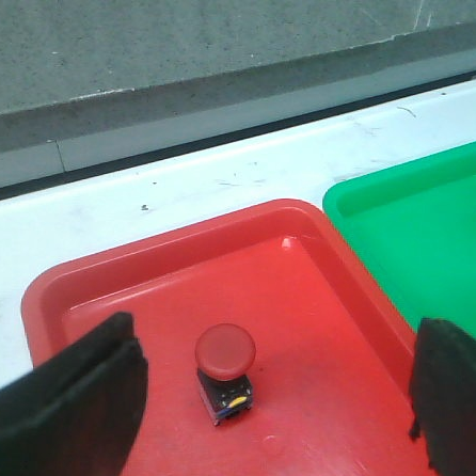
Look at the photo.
Q: Quick check: width of the red button?
A: 3.6 centimetres.
Q: Please tell me the depth of the green tray near (438,224) as seen from the camera.
A: 52.6 centimetres.
